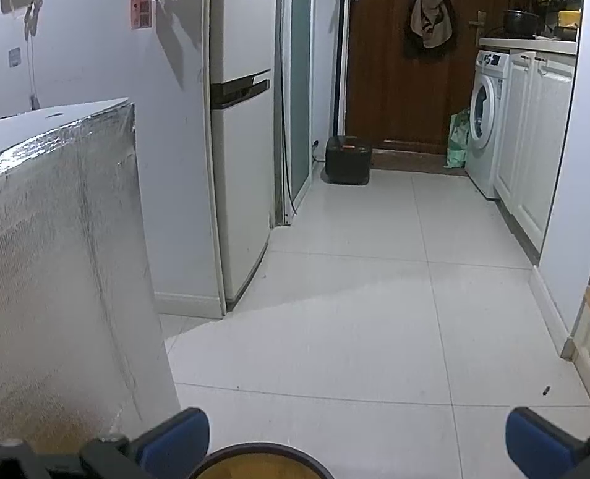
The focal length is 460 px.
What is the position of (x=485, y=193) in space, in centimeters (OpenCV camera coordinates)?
(104.5, -27.4, 240.4)

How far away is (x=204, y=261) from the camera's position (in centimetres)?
134.6

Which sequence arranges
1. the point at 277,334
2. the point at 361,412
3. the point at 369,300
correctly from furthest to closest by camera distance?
the point at 369,300 → the point at 277,334 → the point at 361,412

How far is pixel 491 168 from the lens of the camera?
89.49 inches

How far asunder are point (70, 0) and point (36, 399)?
1.13m

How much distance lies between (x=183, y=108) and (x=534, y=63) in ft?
4.65

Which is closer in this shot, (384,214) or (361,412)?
(361,412)

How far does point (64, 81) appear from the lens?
117.4 centimetres

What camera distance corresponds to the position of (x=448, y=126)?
300.9cm

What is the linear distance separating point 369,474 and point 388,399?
0.787 feet

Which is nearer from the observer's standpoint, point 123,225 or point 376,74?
point 123,225

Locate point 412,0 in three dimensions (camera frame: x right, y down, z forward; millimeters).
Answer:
(713, -1620, 2717)

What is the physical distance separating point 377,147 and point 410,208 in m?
1.01

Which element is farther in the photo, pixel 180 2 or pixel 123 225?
pixel 180 2

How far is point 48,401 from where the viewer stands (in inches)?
17.28

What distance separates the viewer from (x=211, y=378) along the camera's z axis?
3.856 ft

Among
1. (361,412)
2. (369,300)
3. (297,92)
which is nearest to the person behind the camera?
(361,412)

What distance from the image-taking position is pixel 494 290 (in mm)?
1525

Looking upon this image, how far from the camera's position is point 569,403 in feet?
3.27

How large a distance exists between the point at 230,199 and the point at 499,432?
96.6 centimetres

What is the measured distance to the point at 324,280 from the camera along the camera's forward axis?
1631 millimetres

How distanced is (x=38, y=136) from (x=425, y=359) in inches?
43.39

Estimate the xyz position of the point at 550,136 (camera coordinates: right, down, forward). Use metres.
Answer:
(0.920, -0.407, 1.483)
